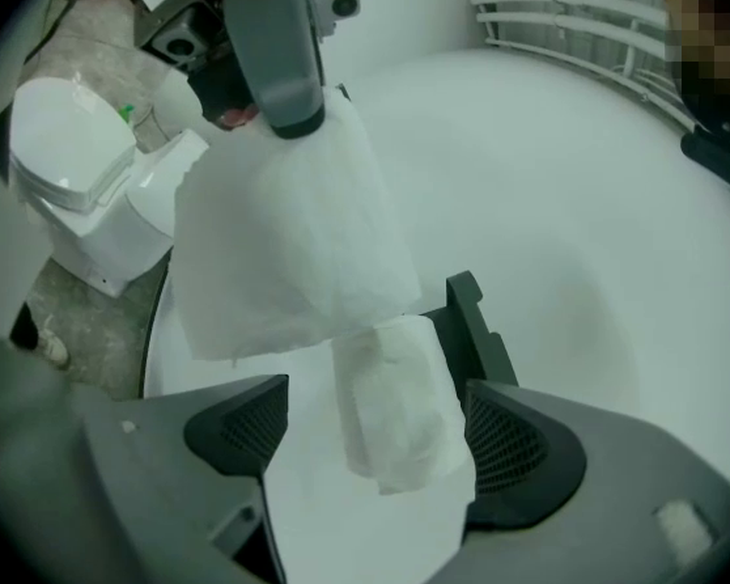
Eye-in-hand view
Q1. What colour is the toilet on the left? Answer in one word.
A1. White

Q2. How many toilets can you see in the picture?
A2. Just one

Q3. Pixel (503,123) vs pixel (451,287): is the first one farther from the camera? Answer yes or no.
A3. yes

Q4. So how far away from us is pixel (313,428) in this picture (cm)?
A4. ~23.7 centimeters

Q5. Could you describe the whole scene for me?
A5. A gripper with two dark textured pads is pointed at a white surface, where there is a piece of white, paper-like material. Another grey and black device above is holding a larger white sheet. A white toilet stands on a grey floor to the left, and white rails run along the wall at the top right.

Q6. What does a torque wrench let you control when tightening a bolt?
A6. How much turning force is applied

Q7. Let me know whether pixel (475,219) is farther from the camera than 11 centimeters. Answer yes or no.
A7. yes

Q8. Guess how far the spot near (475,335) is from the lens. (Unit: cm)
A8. ~13.1 centimeters

